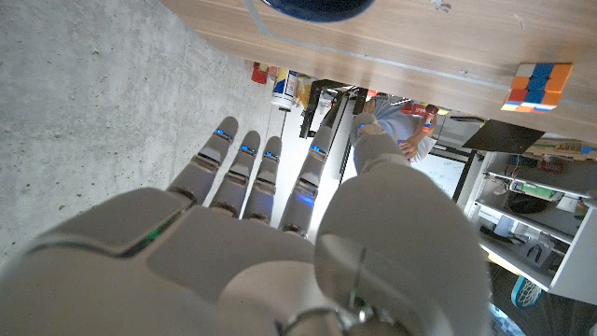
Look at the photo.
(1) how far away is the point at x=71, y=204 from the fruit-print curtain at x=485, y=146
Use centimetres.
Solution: This photo doesn't show any fruit-print curtain.
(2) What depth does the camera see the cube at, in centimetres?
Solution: approximately 31.6 cm
